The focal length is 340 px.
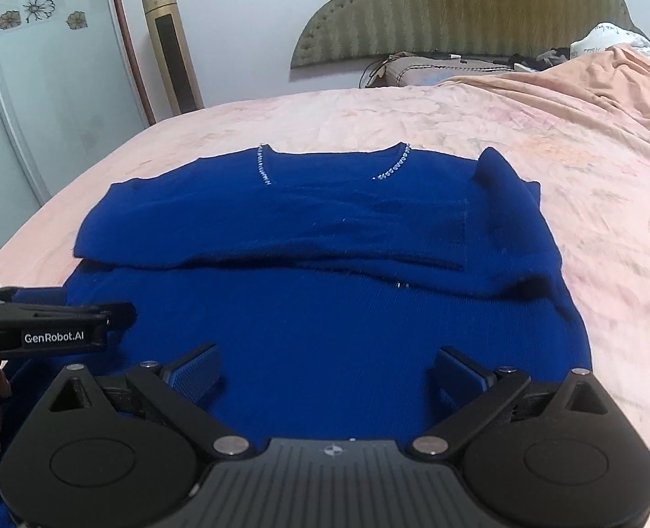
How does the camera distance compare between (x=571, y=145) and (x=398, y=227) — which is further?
(x=571, y=145)

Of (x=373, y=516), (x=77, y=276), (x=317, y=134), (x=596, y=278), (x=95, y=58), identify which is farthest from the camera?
(x=95, y=58)

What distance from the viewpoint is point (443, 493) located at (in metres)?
0.043

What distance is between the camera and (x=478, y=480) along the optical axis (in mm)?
44

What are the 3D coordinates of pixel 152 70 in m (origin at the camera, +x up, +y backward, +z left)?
(0.885, -1.224, 0.795)

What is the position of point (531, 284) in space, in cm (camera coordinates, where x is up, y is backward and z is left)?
(-1.1, -16.5, -11.6)

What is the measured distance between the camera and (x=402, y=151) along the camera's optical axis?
0.334 meters

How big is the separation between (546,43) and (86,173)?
175.2 cm

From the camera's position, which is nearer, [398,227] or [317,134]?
[398,227]

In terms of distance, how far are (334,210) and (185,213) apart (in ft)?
0.458

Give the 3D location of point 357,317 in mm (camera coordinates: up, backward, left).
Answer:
(-30, -186, -18)

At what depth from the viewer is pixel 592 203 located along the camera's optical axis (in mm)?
230

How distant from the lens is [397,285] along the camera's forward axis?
20.0 centimetres

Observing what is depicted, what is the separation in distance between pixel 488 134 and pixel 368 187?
0.202 metres

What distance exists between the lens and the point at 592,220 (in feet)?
0.706

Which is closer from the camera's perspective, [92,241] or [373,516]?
[373,516]

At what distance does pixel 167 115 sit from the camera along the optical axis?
138.2 centimetres

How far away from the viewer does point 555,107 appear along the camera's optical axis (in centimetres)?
39.2

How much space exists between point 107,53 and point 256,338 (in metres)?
1.517

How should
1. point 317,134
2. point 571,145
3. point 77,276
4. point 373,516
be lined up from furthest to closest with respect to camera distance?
point 317,134 → point 571,145 → point 77,276 → point 373,516

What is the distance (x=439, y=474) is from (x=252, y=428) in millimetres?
115

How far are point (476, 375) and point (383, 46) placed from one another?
1412 mm

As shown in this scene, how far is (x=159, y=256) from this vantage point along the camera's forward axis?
25.0 centimetres
